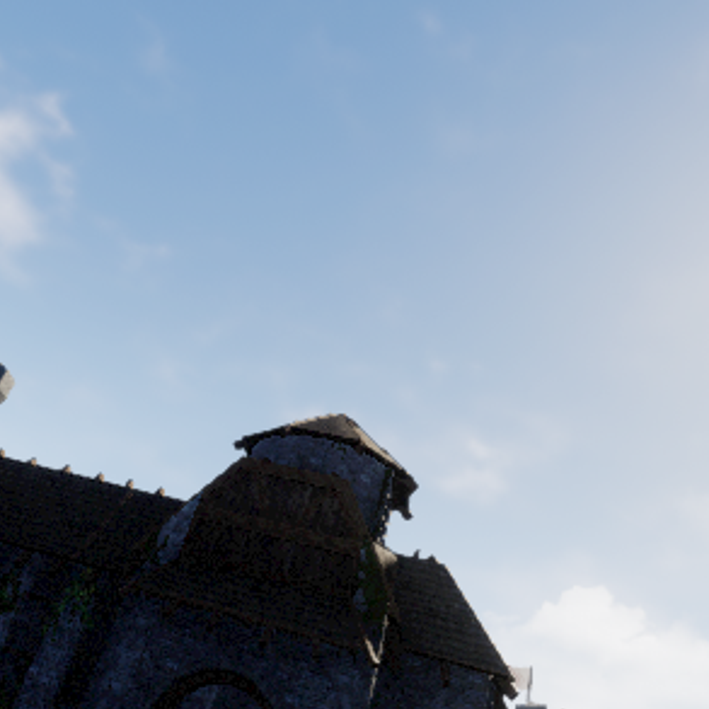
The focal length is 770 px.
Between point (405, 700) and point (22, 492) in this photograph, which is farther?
point (22, 492)

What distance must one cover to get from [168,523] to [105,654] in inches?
134

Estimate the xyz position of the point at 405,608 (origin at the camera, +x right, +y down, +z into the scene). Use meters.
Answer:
(1.33, 7.19, 22.55)

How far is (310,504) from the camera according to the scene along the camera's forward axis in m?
20.8

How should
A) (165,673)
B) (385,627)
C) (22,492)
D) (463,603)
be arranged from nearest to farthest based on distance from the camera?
(165,673) < (385,627) < (463,603) < (22,492)

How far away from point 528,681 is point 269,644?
4386 cm

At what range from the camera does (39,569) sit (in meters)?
22.8

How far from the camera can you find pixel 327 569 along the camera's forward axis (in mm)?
19870

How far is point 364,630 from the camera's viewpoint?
60.6ft

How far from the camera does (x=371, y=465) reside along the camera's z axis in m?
25.6

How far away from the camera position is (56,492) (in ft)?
82.8

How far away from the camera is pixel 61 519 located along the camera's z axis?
24.1 meters

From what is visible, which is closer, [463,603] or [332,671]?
[332,671]

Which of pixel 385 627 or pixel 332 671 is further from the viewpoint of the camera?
pixel 385 627

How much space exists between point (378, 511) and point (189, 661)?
27.5 ft

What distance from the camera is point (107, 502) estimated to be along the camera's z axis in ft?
82.5

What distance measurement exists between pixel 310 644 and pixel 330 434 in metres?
7.79

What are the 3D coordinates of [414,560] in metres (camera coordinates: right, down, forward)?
(1.75, 6.35, 24.51)

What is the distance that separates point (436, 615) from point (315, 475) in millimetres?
5383

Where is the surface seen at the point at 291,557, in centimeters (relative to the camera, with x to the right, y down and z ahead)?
(-168, 520, 2003)

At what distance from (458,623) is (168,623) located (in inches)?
320

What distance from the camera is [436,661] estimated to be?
21.5 metres

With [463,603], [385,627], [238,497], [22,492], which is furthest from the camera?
[22,492]
